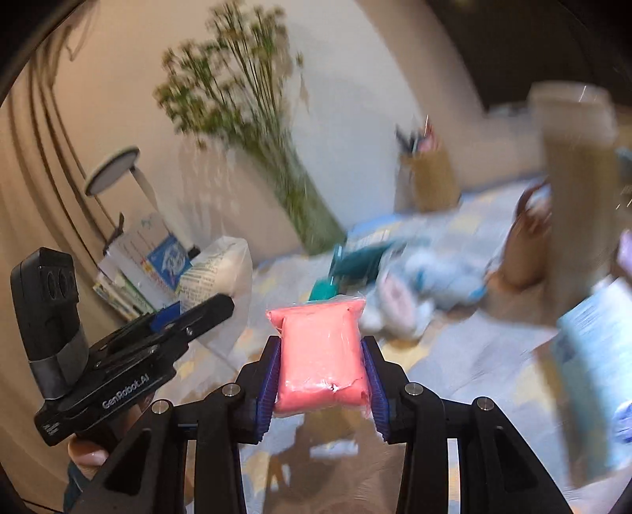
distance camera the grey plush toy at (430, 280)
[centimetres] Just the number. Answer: 21.1
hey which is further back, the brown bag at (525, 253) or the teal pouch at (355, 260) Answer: teal pouch
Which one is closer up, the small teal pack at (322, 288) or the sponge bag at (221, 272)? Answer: sponge bag
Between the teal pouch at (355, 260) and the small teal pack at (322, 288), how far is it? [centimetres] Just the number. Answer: 6.4
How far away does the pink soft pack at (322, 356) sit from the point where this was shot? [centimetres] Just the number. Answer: 10.2
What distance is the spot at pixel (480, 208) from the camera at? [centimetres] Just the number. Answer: 32.9
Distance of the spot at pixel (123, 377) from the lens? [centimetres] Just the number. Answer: 7.3
